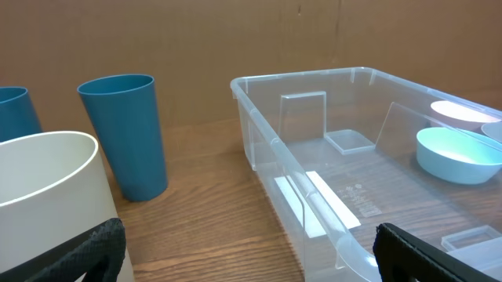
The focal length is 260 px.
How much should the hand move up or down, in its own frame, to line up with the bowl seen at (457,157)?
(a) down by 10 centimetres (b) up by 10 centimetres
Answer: (a)
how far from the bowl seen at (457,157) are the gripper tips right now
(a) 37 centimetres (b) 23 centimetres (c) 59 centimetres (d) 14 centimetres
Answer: (a)
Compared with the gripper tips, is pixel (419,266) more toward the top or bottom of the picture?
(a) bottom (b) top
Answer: (a)
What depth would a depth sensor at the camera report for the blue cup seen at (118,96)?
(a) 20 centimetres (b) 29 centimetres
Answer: (b)
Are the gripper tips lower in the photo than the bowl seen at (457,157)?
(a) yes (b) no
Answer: (a)
